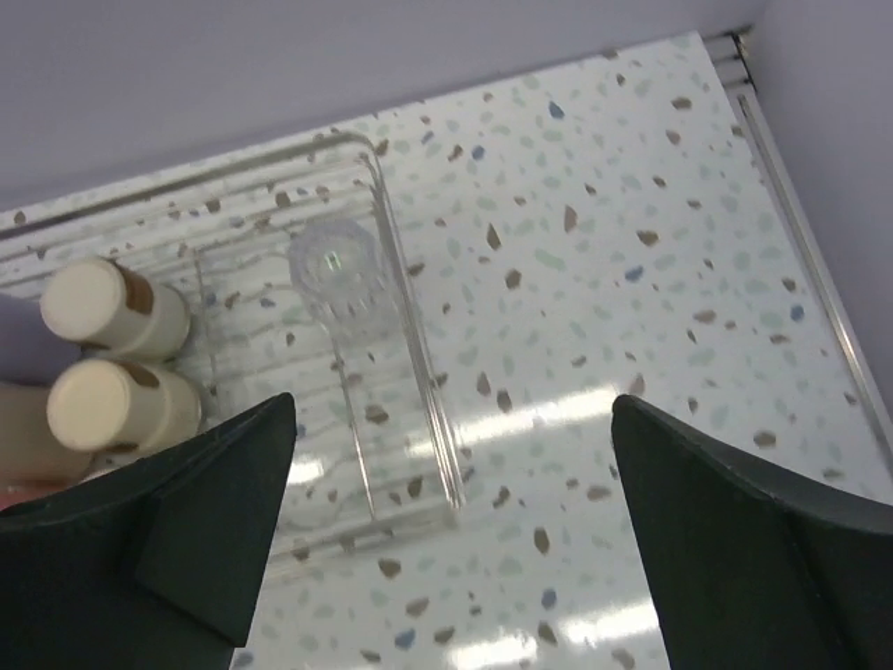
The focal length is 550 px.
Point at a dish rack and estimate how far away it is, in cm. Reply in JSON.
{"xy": [373, 475], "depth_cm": 47.4}
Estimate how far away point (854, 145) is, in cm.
46.9
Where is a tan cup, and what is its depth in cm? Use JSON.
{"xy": [32, 454], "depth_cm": 40.9}
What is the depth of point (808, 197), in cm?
52.5
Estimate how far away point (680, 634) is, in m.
0.10
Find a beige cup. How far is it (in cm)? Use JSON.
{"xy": [98, 303], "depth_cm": 40.0}
